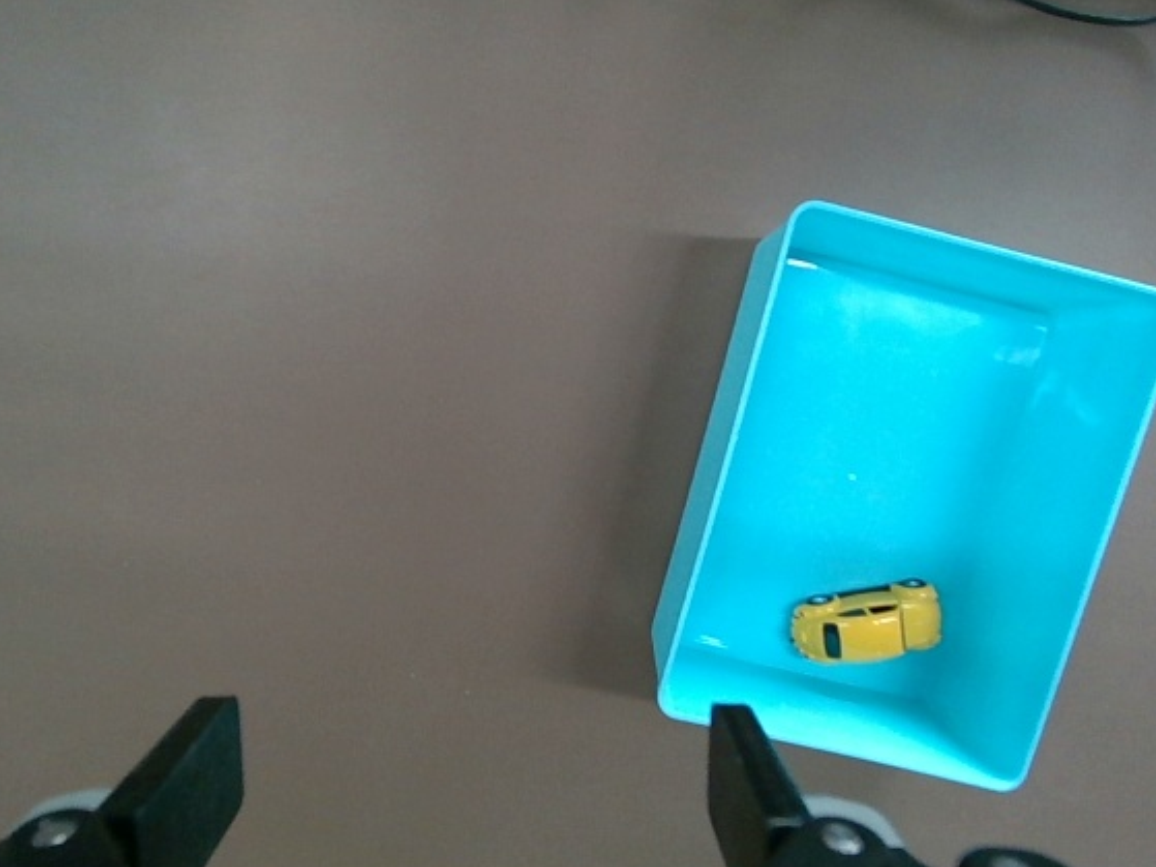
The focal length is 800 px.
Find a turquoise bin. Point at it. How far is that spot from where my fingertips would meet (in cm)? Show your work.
Where the fingertips would meet: pixel (481, 721), depth ~ 16.4 cm
Turquoise bin: pixel (935, 400), depth ~ 57.0 cm
Ahead = object depth - fingertip depth = 57.0 - 16.4 = 40.6 cm
Right of the fingertips ~ 29.8 cm
Down from the fingertips ~ -8.1 cm
Straight-line distance = sqrt(ahead**2 + right**2 + down**2) = sqrt(40.6**2 + 29.8**2 + (-8.1)**2) = 51.0 cm
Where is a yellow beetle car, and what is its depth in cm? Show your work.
Pixel: (886, 621)
Edges: (792, 638), (940, 611)
Size in pixels = sqrt((940 - 792)**2 + (638 - 611)**2) = 150 px
Physical size ~ 10.5 cm
Distance = focal length * physical size / size in pixels = 800 * 10.5 / 150 = 56.0 cm
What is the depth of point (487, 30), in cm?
53.4
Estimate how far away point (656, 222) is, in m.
0.551
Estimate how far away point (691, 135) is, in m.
0.543
